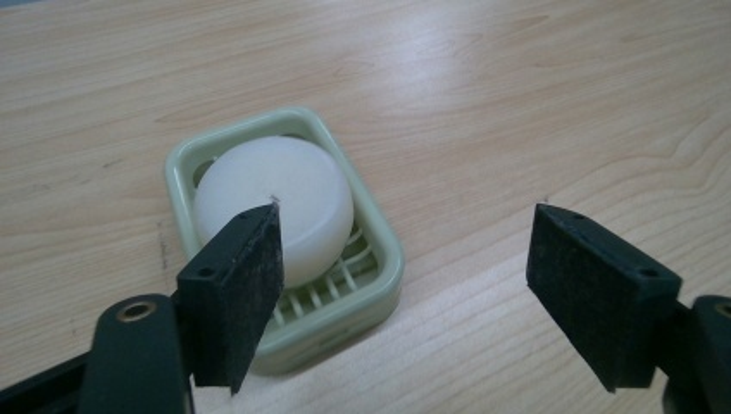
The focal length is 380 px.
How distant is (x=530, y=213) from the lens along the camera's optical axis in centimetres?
21.3

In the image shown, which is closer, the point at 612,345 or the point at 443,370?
the point at 612,345

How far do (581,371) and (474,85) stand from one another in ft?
0.638

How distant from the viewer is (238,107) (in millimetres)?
251

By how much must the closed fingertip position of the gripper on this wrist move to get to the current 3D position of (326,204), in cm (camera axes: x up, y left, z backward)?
(0.9, 2.5, -3.8)

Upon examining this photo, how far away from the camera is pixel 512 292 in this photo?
18.7cm

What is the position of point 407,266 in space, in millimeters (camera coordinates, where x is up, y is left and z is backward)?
(-30, -22, -193)

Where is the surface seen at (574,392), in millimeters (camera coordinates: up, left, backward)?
(-81, -92, -163)

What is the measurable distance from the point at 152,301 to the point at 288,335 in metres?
0.080

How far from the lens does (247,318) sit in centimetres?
7.8

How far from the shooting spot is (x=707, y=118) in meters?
0.261

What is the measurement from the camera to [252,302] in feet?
0.265

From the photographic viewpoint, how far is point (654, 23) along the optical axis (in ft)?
1.063

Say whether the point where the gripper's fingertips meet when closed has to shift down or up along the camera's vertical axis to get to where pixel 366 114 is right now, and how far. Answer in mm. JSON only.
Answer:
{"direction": "up", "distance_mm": 70}

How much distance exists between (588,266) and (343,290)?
109mm

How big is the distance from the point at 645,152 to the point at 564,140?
0.052 meters

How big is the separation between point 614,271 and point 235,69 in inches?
10.68

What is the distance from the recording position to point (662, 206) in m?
0.218

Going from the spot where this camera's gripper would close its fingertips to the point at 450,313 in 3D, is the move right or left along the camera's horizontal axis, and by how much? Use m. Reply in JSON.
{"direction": "right", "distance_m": 0.032}

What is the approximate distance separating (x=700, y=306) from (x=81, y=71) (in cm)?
34.8

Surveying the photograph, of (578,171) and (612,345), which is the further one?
(578,171)

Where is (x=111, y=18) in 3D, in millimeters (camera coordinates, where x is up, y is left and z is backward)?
(153, 206, -300)

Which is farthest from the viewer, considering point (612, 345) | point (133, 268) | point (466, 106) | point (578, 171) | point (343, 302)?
point (466, 106)

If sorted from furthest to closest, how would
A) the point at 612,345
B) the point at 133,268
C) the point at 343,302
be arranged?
the point at 133,268 → the point at 343,302 → the point at 612,345

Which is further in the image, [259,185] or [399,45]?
[399,45]

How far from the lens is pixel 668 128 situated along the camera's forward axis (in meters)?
0.254

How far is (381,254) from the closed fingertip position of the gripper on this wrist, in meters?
0.051
